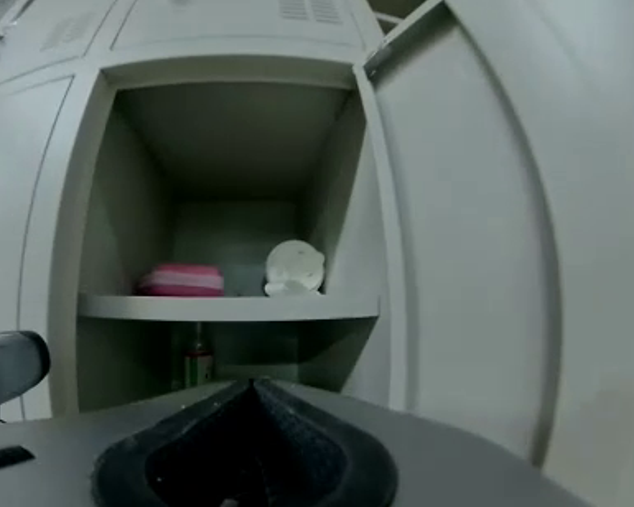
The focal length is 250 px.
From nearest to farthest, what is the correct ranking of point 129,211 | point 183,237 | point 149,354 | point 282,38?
point 282,38
point 129,211
point 149,354
point 183,237

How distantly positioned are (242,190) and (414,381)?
0.469 meters

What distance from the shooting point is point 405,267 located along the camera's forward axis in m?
0.191

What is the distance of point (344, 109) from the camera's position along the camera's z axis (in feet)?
0.969

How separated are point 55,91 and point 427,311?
0.378 meters

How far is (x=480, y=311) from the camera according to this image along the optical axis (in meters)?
0.146

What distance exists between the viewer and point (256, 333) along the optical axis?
0.525m

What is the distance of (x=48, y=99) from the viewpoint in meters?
0.124

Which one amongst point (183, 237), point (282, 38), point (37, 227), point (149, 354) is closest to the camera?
point (37, 227)

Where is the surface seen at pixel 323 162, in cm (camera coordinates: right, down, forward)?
(1.4, -14.5, 39.0)

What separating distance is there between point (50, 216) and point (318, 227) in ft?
1.190

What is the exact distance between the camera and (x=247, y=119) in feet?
0.965

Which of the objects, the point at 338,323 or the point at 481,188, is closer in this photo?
the point at 481,188

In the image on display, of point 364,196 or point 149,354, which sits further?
point 149,354

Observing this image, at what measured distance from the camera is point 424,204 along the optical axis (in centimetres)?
18.3

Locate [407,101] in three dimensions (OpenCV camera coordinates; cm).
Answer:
(7.9, -12.3, 18.9)

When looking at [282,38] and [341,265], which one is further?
[341,265]

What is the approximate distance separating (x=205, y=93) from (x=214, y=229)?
353 millimetres

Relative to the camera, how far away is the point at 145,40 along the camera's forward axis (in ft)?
0.529

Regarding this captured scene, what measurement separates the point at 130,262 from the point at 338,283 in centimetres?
28.2

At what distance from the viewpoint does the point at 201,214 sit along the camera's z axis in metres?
0.532

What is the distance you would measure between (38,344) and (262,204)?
0.541m

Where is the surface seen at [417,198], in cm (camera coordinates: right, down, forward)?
(7.7, -4.1, 18.7)
